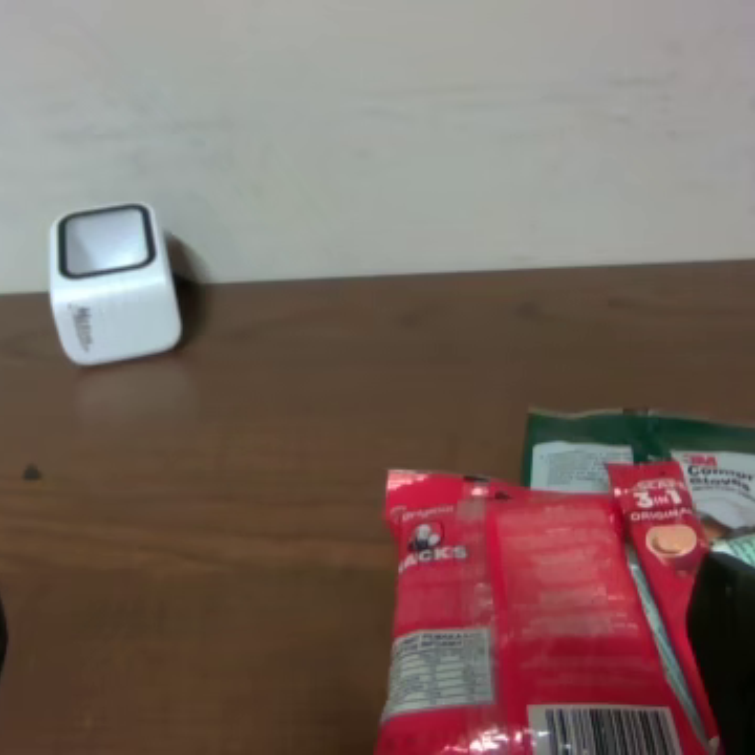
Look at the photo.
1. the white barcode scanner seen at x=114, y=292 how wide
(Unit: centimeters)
My estimate is 8.5 cm.
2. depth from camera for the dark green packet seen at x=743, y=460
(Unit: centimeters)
34.1 cm.
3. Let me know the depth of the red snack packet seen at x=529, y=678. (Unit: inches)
It's 8.8 in away.
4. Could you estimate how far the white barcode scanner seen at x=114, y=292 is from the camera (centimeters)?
The depth is 48.0 cm.
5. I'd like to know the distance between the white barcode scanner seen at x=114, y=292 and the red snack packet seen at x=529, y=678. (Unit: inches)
Looks like 14.6 in.
